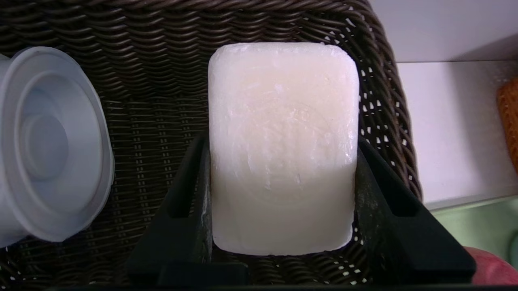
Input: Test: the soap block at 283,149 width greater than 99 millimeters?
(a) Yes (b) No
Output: (b)
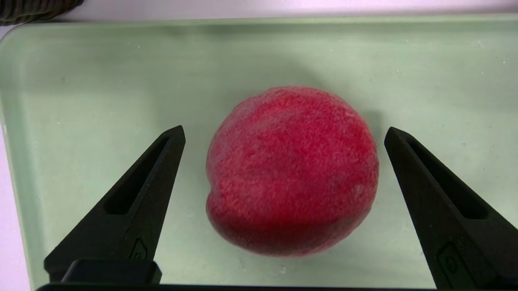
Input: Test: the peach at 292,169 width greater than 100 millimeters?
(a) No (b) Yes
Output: (a)
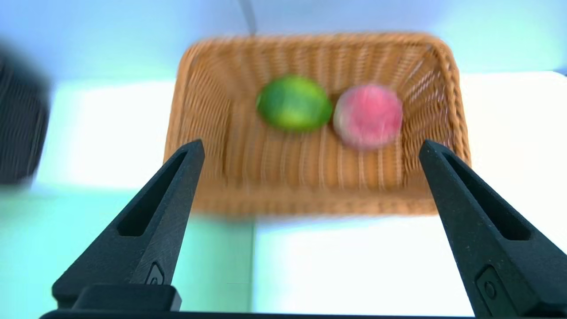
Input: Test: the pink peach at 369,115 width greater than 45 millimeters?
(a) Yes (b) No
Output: (a)
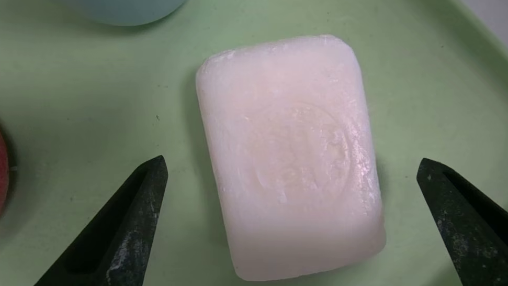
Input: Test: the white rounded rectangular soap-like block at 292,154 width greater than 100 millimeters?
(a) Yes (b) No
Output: (b)
